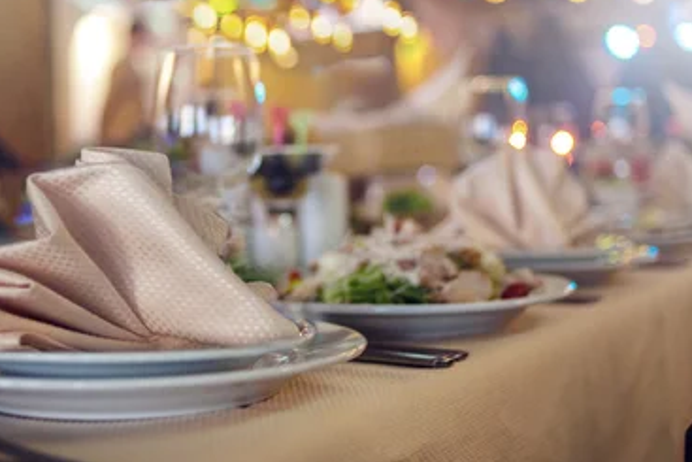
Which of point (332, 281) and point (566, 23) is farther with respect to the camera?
point (566, 23)

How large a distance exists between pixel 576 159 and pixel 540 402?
98.3 inches

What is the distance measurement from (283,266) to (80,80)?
1101 cm

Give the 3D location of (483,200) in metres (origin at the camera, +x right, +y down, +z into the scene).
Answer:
(0.19, -0.04, 1.57)

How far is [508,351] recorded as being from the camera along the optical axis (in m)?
0.95

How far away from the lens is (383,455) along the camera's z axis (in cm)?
70

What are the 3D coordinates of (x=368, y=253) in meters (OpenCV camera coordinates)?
(0.02, 0.02, 1.11)

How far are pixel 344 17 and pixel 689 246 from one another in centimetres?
949

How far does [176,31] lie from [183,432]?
37.0ft

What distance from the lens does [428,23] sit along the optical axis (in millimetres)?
12002

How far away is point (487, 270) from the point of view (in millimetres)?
1135

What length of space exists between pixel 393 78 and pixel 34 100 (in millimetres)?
7377

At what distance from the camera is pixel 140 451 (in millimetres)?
589

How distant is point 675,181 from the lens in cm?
258

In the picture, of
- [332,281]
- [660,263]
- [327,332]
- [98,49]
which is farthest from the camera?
[98,49]

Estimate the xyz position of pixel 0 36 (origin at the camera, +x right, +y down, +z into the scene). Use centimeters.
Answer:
(-135, -76, 426)

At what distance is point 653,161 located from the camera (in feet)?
9.32

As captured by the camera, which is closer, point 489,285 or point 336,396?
point 336,396

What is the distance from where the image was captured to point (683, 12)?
13822mm

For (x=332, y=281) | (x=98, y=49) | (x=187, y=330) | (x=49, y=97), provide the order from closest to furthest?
(x=187, y=330) → (x=332, y=281) → (x=49, y=97) → (x=98, y=49)

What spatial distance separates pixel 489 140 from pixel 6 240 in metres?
1.25

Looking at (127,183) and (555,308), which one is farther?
(555,308)

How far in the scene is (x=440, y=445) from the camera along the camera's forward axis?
2.56 ft
